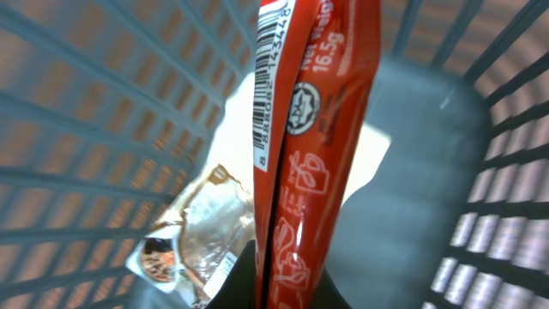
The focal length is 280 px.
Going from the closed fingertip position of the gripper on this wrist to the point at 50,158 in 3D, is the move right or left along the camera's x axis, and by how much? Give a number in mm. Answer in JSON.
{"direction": "left", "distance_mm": 131}

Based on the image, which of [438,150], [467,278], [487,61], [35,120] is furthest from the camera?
[438,150]

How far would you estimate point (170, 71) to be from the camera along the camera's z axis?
0.695ft

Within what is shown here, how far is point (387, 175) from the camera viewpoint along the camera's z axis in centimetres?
25.0

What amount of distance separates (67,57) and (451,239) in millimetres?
285

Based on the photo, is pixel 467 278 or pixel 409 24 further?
pixel 409 24

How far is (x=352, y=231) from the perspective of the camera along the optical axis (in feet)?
0.811

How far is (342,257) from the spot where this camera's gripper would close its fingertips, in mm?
171

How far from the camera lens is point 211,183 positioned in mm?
271

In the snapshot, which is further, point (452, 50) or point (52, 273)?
point (452, 50)

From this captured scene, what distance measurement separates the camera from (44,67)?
14.2 centimetres

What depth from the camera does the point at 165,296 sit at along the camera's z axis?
0.268m

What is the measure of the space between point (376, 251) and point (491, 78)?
0.167 meters

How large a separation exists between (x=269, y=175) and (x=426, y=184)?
0.733 ft

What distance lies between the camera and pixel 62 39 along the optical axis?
0.470ft

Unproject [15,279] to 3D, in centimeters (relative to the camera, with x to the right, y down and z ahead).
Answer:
(-16.0, 7.6, 17.1)

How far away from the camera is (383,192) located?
247 millimetres

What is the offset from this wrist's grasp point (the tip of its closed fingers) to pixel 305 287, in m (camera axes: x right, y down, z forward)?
(0.007, -0.006, -0.037)

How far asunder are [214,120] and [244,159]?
53 mm

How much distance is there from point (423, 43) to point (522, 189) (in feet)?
0.439

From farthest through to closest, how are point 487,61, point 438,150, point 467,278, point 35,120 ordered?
1. point 438,150
2. point 487,61
3. point 467,278
4. point 35,120

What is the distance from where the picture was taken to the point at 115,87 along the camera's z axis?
0.587 feet

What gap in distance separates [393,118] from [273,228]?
232 mm

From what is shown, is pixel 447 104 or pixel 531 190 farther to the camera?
pixel 447 104

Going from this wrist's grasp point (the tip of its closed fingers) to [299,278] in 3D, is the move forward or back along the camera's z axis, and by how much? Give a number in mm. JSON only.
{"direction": "back", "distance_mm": 37}

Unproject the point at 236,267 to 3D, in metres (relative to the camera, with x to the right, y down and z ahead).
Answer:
(-0.010, 0.029, 0.073)

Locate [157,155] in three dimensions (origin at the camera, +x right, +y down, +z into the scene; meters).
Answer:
(-0.099, 0.000, 0.234)
